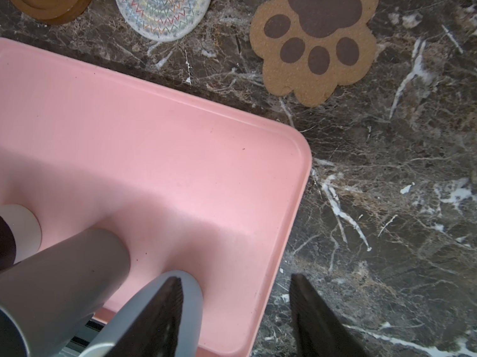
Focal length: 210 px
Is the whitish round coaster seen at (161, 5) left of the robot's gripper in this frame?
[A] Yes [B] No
A
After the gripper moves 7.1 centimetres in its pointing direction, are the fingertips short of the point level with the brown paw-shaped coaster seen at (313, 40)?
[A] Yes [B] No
A
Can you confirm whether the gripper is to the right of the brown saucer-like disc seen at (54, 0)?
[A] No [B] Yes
B
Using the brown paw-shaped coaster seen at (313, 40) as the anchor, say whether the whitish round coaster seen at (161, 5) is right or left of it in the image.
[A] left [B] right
A
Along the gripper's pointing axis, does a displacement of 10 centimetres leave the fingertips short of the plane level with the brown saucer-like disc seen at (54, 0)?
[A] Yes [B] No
A
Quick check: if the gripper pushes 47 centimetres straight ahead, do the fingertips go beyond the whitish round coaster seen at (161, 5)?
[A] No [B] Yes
B
